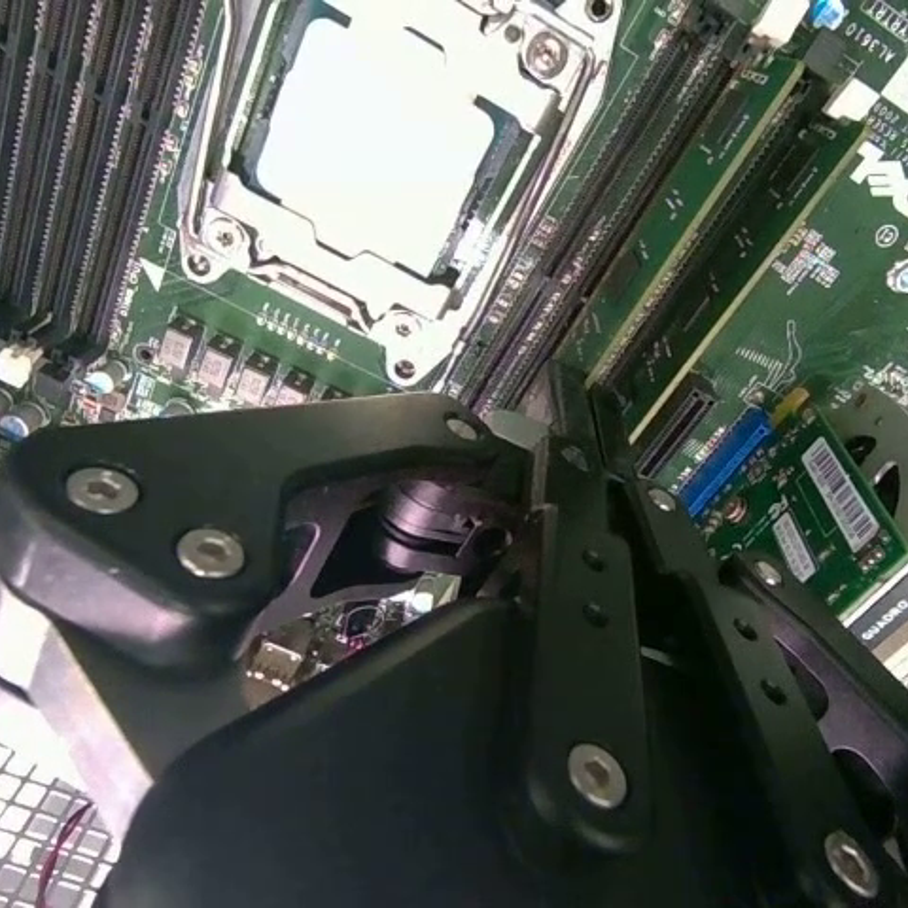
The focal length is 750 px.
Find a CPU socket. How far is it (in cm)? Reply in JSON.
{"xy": [381, 142], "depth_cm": 16.0}
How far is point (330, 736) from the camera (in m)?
0.065
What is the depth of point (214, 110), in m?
0.163
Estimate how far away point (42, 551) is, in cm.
6.7
